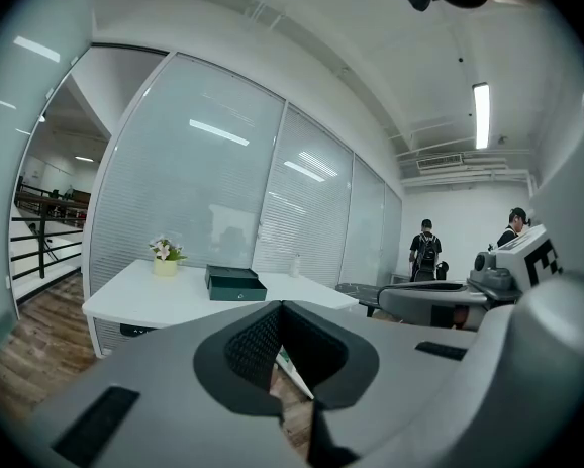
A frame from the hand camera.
Operator: What's the distance from my viewpoint to pixel (224, 201)?
Robot: 98cm
Operator: Estimate the camera's range to pixel (423, 189).
Robot: 295cm
Operator: Judging from the image, how far is pixel (156, 286) from pixel (327, 252)?
Robot: 147cm
